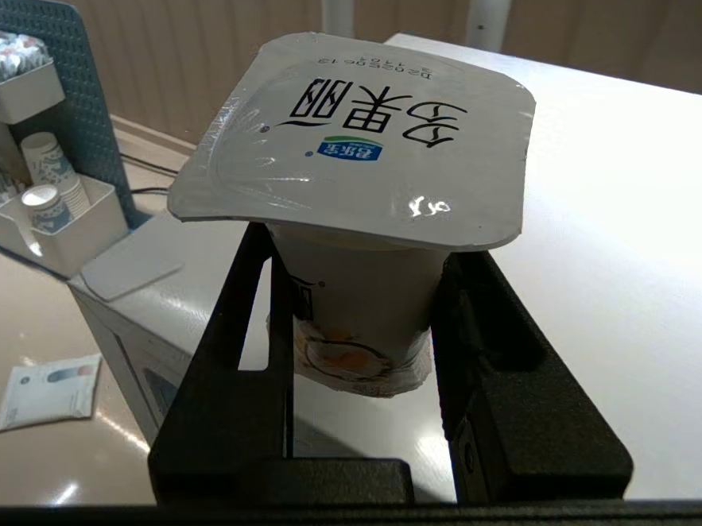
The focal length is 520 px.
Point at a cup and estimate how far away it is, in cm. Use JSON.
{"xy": [42, 199], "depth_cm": 82.2}
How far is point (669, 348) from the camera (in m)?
0.178
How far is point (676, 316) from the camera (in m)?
0.188
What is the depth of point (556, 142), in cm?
28.0
